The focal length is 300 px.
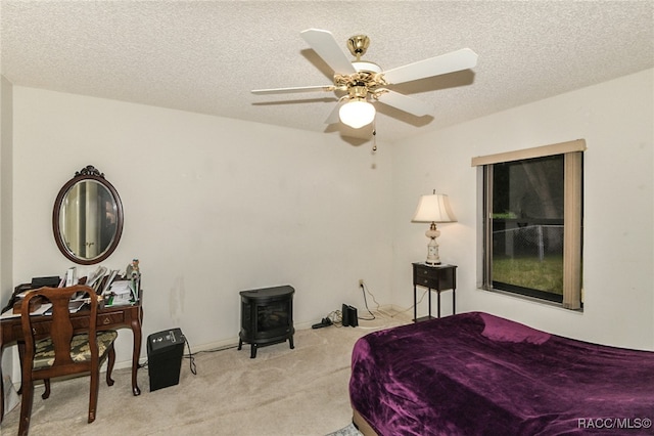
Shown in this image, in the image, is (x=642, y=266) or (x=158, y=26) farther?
(x=642, y=266)

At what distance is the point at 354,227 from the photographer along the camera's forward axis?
4.37m

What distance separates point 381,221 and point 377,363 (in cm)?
289

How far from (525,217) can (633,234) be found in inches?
35.5

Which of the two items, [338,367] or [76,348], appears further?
[338,367]

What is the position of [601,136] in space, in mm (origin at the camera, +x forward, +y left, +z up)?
(2518, -2270, 672)

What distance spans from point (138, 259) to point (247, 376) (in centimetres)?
157

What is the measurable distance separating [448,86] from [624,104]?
52.9 inches

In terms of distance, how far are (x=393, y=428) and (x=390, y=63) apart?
230cm

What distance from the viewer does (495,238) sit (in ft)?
11.5

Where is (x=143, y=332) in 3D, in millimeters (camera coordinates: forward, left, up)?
(3068, 1849, -1149)

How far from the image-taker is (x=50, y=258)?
8.91ft

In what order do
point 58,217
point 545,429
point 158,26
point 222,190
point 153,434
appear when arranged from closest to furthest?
point 545,429, point 158,26, point 153,434, point 58,217, point 222,190

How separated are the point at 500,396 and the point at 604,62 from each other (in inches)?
92.9

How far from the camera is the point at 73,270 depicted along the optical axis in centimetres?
263

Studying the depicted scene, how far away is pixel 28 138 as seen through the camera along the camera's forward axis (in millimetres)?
2631

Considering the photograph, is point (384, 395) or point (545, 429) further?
point (384, 395)

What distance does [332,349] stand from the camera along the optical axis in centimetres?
333

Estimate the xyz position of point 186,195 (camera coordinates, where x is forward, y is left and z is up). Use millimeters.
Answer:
(3264, 1507, 236)

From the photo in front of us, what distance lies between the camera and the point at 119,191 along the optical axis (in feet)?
9.76

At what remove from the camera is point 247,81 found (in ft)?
8.05

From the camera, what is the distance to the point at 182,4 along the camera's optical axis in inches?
60.8

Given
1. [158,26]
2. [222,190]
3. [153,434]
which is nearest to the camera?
[158,26]
